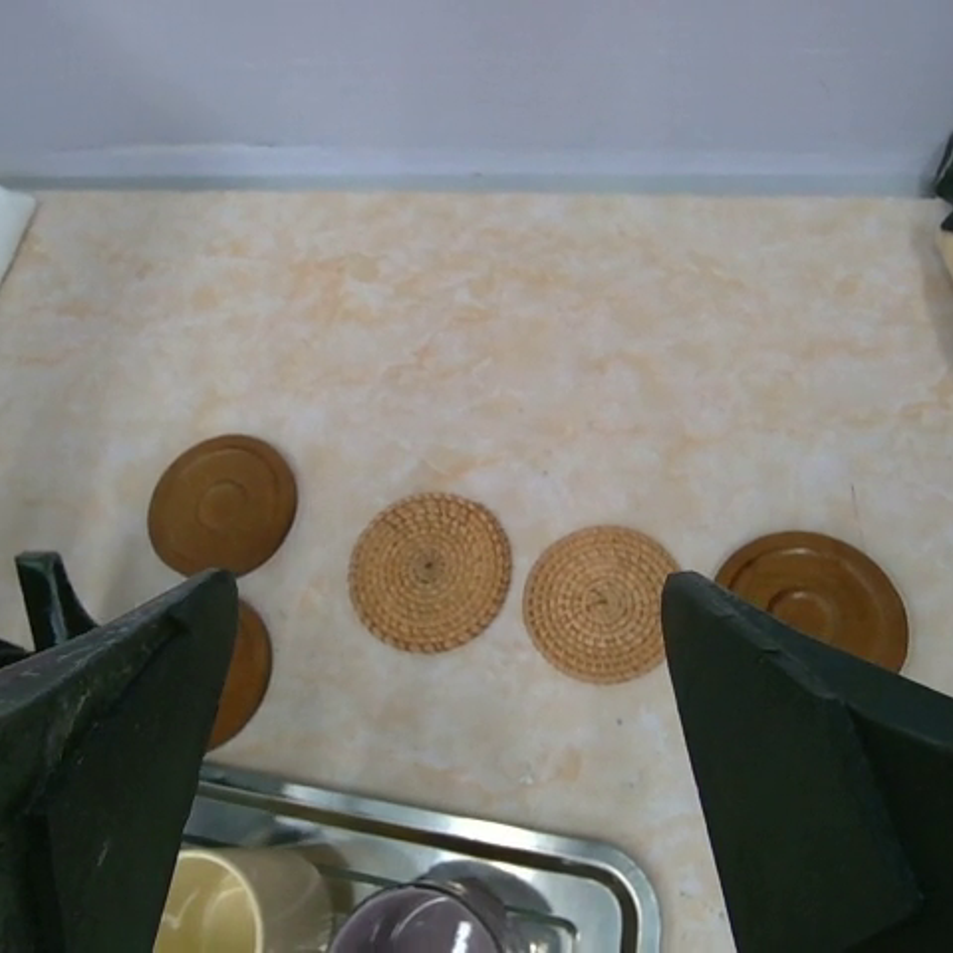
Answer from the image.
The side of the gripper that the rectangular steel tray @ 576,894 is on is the right.
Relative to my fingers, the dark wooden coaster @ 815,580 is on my right.
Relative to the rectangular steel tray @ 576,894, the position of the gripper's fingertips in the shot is higher.
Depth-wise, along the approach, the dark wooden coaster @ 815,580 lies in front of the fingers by 17 cm.
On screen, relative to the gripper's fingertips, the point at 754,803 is lower.
